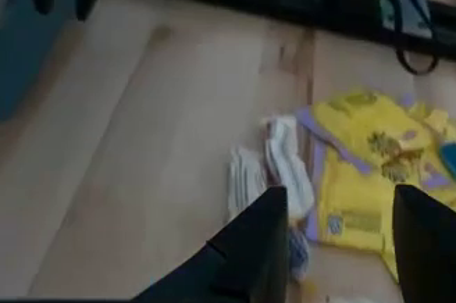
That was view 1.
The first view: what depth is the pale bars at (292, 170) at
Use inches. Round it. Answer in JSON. {"result_in": 11}
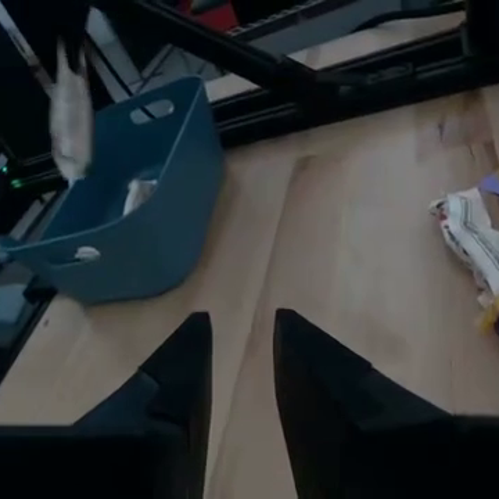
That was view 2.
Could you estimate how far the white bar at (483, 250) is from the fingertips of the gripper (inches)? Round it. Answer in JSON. {"result_in": 7}
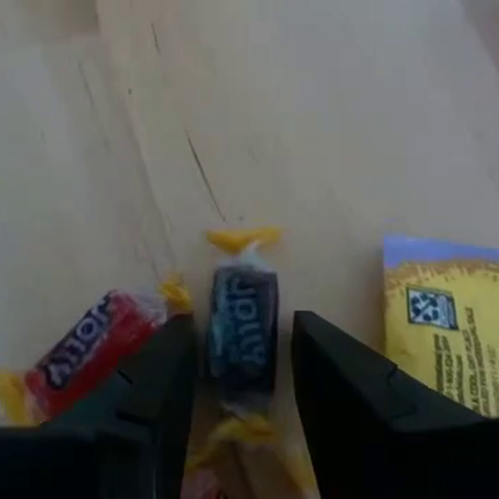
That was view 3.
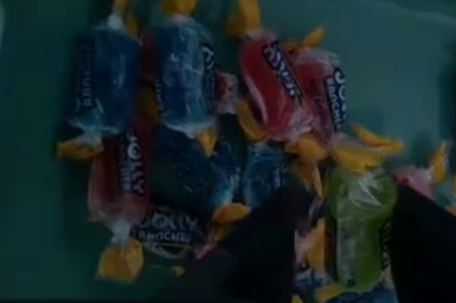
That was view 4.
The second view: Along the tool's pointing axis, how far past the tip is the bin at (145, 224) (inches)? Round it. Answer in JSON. {"result_in": 7}
